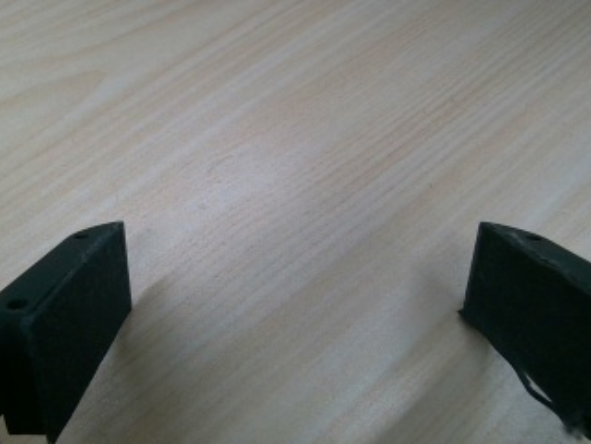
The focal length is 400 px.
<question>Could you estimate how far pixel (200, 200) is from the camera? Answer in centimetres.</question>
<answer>The depth is 11.6 cm.</answer>
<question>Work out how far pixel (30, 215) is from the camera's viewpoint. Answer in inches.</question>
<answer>It's roughly 4.4 in from the lens.</answer>
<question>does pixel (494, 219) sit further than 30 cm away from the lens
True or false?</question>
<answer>False.</answer>
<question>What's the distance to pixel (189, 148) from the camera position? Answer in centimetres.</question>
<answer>Approximately 12.4 cm.</answer>
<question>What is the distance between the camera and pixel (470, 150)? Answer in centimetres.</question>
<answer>It's 12.8 cm away.</answer>
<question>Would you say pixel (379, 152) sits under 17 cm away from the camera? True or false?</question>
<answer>True.</answer>
